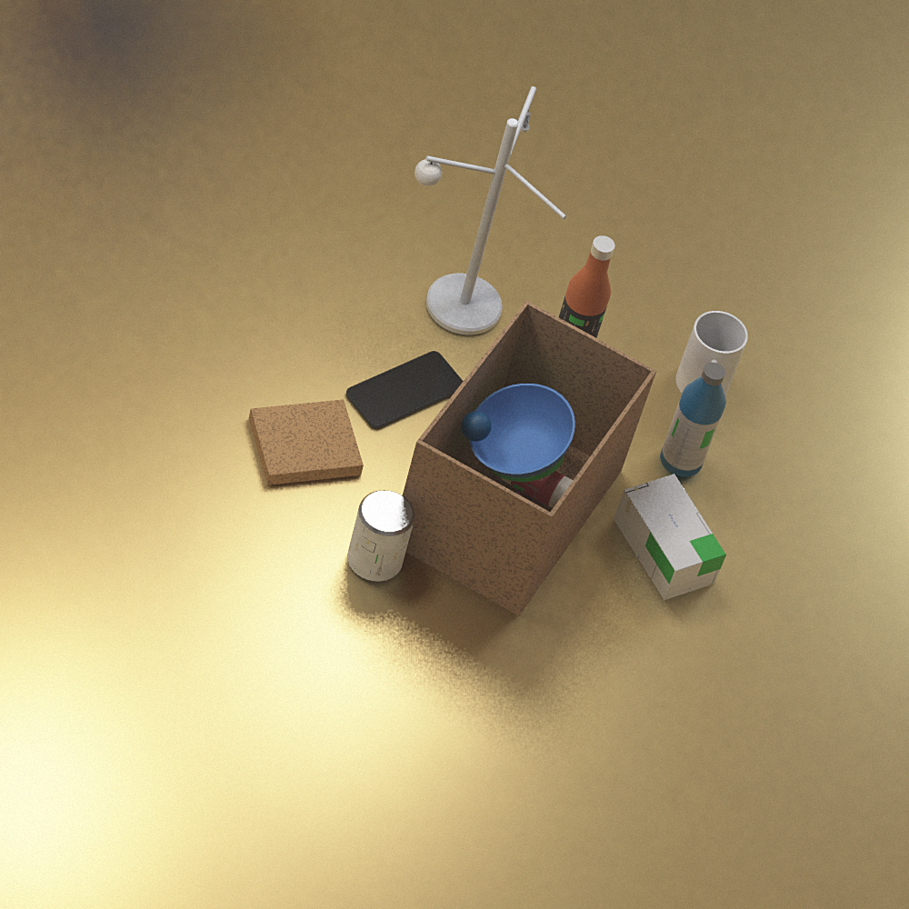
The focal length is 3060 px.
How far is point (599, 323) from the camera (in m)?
4.258
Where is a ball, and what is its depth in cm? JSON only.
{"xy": [428, 173], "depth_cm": 408.8}
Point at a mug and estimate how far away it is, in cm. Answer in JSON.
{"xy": [713, 346], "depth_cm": 433.5}
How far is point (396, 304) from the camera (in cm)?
433.5
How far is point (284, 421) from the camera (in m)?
4.140
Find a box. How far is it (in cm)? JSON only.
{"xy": [669, 536], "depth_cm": 407.4}
